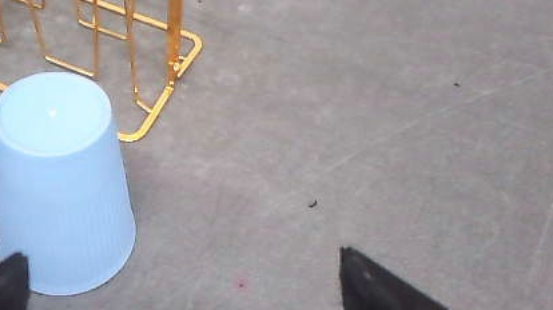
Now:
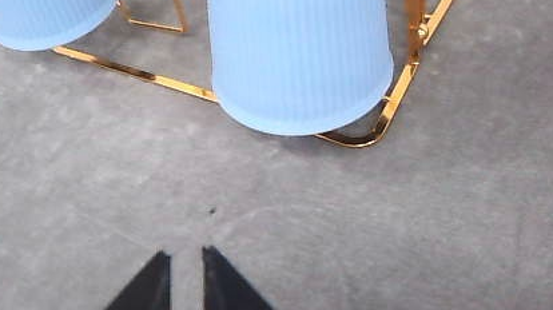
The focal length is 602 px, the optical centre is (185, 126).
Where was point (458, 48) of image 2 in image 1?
[199, 83]
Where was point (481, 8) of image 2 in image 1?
[217, 58]
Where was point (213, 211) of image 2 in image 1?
hidden
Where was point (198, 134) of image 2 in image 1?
hidden
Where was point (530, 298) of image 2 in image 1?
[219, 238]
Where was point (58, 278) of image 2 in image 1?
out of view
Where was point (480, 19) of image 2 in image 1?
[215, 65]
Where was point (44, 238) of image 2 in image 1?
out of view
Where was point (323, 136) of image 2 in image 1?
hidden
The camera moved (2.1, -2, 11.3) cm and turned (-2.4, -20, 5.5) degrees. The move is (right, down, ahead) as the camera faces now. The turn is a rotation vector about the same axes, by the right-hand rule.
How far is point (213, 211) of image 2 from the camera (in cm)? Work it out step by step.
Match in image 1: hidden, so can't triangulate
Estimated depth ≈ 29.5 cm
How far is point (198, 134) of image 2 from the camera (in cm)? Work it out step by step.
Match in image 1: hidden, so can't triangulate
Estimated depth ≈ 32.8 cm
